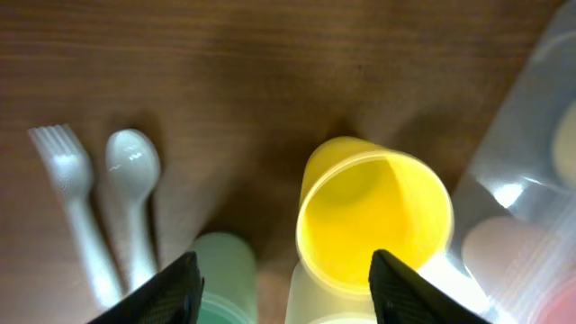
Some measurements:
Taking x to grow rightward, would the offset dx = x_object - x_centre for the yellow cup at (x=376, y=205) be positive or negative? Positive
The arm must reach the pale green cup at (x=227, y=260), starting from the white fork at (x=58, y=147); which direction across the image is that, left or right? Right
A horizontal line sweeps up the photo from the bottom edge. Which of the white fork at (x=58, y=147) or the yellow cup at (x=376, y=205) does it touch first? The yellow cup
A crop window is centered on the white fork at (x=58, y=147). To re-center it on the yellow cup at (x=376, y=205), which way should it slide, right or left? Right
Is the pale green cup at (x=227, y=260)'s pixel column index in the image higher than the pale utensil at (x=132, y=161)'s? Yes
